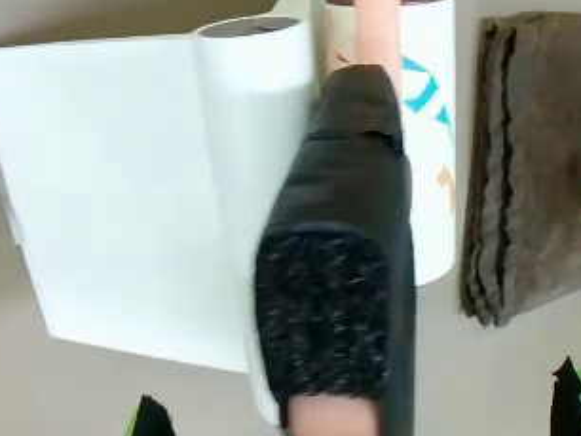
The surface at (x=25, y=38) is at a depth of 0.200 m.
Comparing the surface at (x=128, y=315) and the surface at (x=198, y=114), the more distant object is the surface at (x=128, y=315).
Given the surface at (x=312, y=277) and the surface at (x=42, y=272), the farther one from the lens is the surface at (x=42, y=272).
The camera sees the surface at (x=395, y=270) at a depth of 0.095 m.
